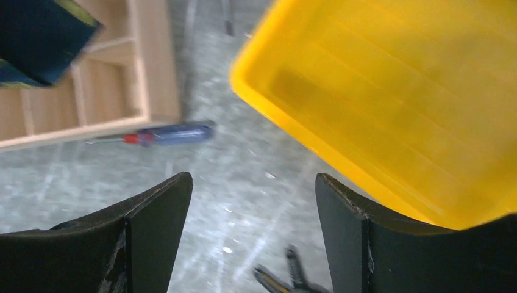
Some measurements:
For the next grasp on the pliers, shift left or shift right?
Right
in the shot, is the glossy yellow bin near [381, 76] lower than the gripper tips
No
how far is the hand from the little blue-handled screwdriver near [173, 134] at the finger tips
Approx. 17.2 centimeters
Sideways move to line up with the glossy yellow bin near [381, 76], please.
Right: 11.1 centimeters
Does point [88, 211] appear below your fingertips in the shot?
Yes
